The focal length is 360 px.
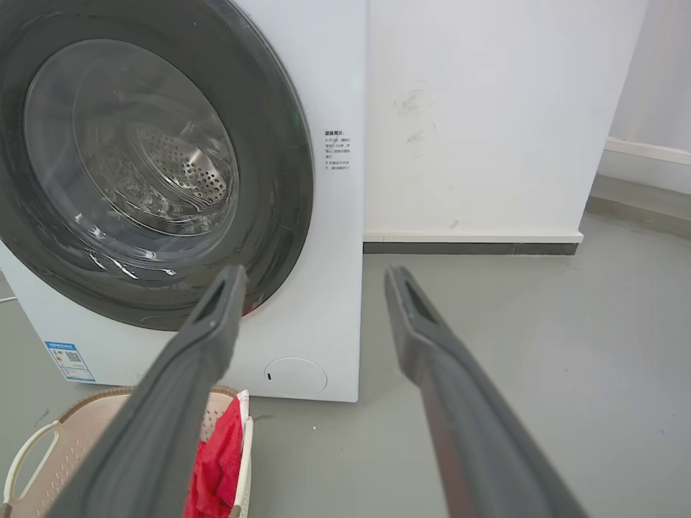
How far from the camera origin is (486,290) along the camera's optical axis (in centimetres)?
101.0

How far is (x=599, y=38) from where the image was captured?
2.801ft

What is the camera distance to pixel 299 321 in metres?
0.561

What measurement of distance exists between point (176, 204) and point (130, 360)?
328mm

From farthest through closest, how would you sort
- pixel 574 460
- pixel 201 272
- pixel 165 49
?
pixel 574 460, pixel 201 272, pixel 165 49

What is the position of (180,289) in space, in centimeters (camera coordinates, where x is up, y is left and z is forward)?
(-4.5, 24.3, 49.9)

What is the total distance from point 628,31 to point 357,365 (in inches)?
38.24

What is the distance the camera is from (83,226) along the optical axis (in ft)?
1.655

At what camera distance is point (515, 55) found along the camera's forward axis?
875mm

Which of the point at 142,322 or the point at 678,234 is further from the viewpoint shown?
the point at 678,234

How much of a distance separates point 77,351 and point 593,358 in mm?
1055

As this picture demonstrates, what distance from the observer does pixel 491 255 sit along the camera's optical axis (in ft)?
3.803

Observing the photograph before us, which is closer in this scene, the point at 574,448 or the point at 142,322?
the point at 142,322

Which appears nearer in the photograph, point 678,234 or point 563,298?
point 563,298

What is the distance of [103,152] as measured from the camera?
0.474m

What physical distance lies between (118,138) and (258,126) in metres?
0.240

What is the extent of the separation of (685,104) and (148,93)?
171.3cm

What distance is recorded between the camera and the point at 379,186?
1056 millimetres

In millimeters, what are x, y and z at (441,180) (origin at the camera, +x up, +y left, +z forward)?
(223, -268, 1043)

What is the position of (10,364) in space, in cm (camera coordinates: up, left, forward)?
(-25.5, 80.3, 75.4)

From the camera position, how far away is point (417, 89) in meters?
0.918

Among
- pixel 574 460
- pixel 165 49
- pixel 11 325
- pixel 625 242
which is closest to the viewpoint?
pixel 165 49

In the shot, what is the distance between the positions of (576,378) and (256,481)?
25.65 inches
